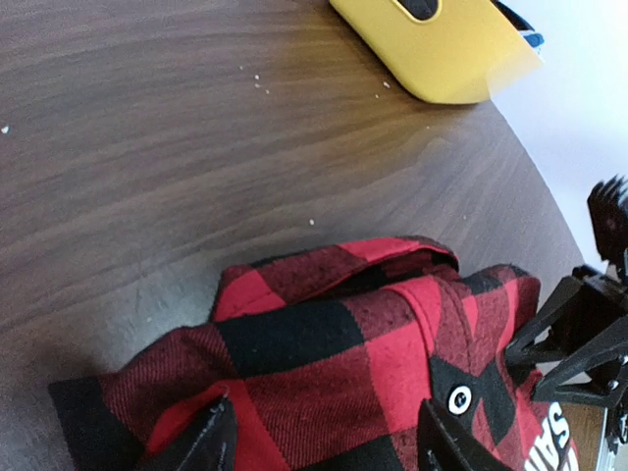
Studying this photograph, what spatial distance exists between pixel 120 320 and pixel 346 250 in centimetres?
9.3

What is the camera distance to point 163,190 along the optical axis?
12.5 centimetres

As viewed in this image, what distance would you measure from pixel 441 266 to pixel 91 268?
0.161 metres

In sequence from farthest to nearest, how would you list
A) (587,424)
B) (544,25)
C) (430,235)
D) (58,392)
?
(544,25)
(587,424)
(430,235)
(58,392)

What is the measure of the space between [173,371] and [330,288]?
0.066 metres

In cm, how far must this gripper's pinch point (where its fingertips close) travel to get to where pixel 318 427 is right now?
0.5

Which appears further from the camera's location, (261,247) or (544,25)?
(544,25)

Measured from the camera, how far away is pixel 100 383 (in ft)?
0.280

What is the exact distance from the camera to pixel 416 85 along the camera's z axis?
264 millimetres

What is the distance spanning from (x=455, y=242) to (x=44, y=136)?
0.253 meters

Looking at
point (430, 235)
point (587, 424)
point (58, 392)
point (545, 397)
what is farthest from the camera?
point (587, 424)

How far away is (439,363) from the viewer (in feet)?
0.367

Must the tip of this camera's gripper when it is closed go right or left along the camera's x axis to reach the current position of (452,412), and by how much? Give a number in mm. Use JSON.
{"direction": "right", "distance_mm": 49}

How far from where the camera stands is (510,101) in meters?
0.488

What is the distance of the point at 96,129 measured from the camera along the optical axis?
11.6 centimetres

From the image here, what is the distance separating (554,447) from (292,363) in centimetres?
21.3

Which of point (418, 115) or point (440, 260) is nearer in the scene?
point (440, 260)

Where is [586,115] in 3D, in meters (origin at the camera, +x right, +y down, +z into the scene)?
(0.447, -0.220, 0.405)

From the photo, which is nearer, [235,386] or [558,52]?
[235,386]

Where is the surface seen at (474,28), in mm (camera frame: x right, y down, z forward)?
(116, -165, 197)

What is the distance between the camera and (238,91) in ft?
0.555

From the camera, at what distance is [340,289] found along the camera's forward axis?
0.428ft

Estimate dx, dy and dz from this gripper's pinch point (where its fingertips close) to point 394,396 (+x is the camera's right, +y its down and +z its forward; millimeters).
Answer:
(23, -2, 8)

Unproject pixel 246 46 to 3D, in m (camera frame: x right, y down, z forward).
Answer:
(-0.050, -0.132, 0.189)

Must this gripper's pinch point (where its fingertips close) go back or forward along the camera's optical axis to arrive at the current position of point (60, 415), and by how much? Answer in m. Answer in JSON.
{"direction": "back", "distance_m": 0.019}

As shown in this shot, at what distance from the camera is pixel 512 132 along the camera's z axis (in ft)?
1.524

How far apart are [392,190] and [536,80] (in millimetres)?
473
